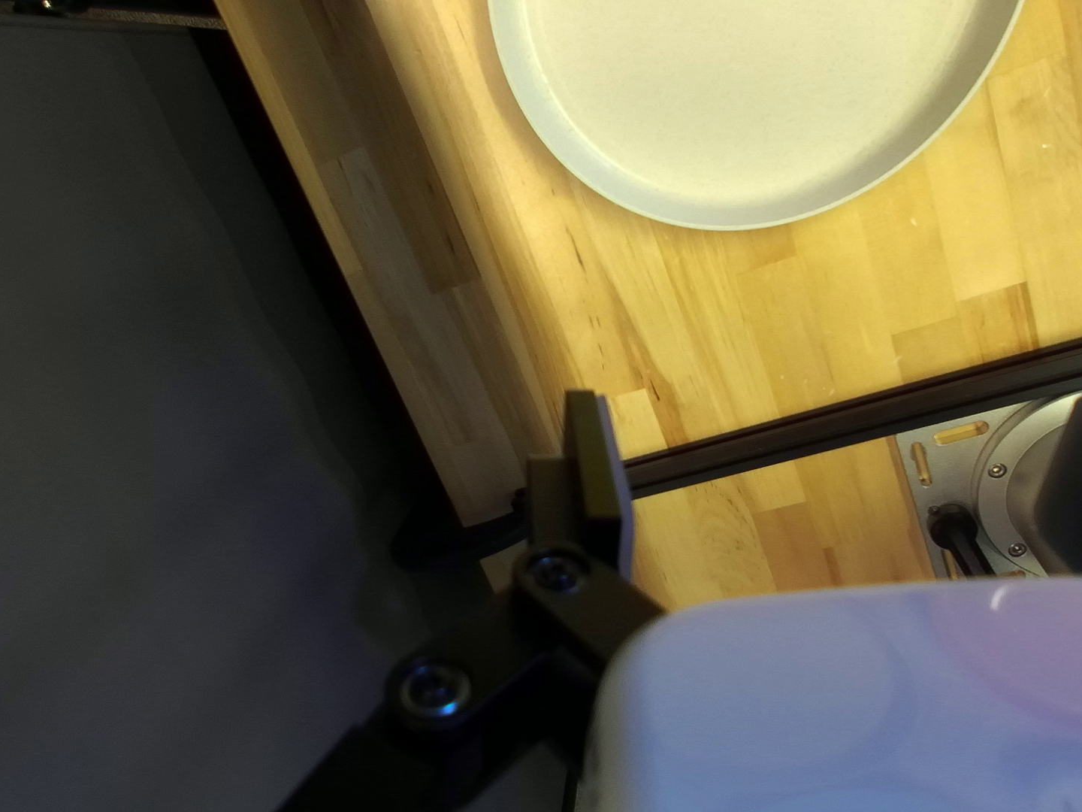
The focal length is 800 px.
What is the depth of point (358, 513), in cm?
63.3
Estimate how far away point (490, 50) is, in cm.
43.1
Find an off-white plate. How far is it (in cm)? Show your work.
Position in the image: (730, 111)
Edge pixels: (525, 115), (954, 115)
Apparent size = 954 - 525 = 429 px
True size ≈ 21.4 cm
Depth = focal length × true size / apparent size = 800 × 21.4 / 429 = 39.9 cm
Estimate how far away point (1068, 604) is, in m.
0.076
